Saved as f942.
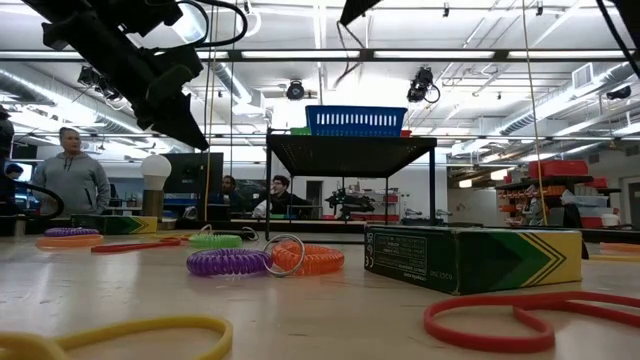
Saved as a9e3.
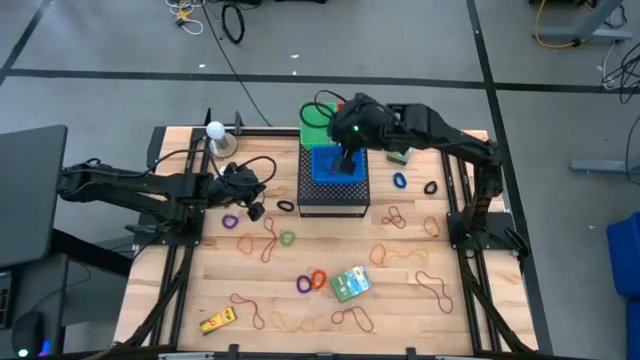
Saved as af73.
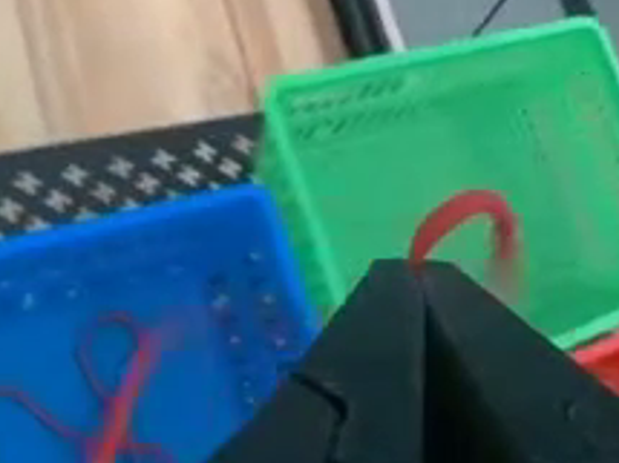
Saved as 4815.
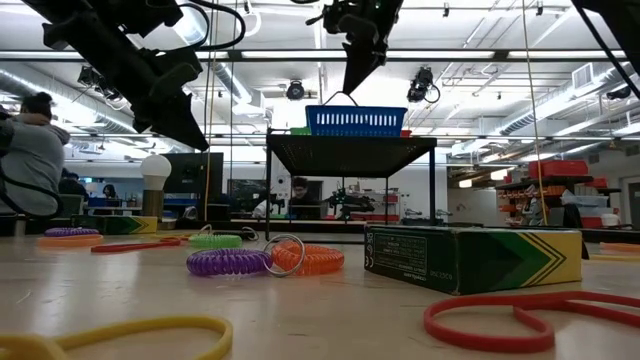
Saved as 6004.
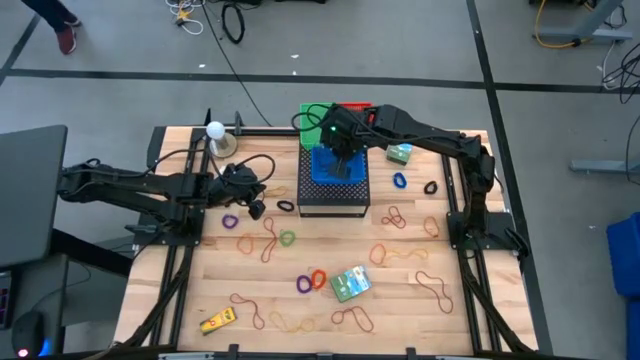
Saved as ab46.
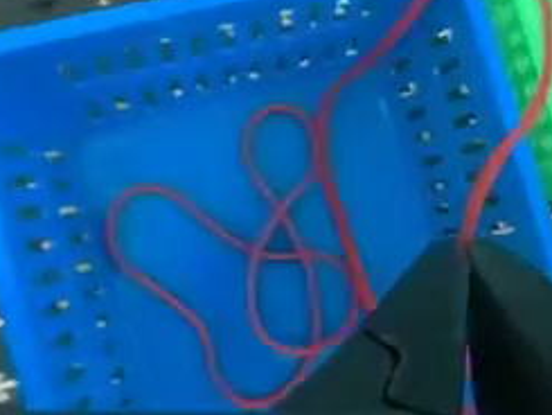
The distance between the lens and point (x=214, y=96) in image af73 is 0.507 metres.
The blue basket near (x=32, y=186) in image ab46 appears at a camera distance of 0.170 metres.
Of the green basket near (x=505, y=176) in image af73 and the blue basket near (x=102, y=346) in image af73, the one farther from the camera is the green basket.
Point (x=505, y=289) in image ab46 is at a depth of 0.083 metres.
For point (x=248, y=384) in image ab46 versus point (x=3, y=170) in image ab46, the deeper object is point (x=248, y=384) in image ab46.
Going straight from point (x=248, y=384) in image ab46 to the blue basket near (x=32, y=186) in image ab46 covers 0.079 metres.
